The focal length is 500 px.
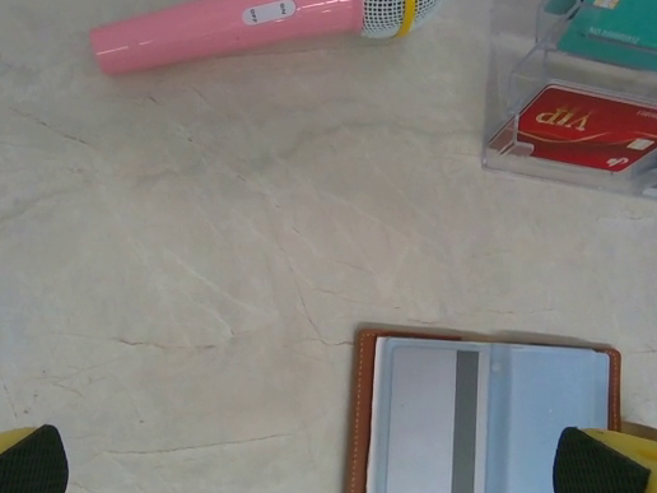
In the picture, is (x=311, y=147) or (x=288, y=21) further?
(x=311, y=147)

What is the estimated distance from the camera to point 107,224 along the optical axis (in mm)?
244

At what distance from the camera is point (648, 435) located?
28.7cm

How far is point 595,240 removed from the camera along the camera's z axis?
303 mm

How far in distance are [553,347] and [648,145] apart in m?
0.122

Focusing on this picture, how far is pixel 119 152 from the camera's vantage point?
24.9 cm

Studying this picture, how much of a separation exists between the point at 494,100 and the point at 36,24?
250 millimetres

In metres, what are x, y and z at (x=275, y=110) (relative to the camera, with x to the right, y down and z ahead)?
(-0.028, -0.073, 0.269)

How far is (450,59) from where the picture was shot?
0.969 feet

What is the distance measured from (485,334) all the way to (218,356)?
14.7 centimetres

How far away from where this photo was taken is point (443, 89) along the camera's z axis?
292mm

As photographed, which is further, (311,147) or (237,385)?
(311,147)

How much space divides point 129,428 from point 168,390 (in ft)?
0.084

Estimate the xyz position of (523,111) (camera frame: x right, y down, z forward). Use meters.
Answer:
(0.099, -0.068, 0.260)

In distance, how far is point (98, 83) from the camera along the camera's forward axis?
251 mm

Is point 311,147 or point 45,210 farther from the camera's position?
point 311,147

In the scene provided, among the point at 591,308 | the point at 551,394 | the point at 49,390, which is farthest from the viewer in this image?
the point at 591,308

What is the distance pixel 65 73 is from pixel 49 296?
0.112 m

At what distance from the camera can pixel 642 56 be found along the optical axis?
0.857ft

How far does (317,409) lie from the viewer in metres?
0.256

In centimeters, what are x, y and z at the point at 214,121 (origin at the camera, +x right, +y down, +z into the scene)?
(-6.0, -6.5, 26.1)

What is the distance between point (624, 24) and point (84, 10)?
266 millimetres

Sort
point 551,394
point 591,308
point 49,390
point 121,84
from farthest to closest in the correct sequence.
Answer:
1. point 591,308
2. point 551,394
3. point 121,84
4. point 49,390
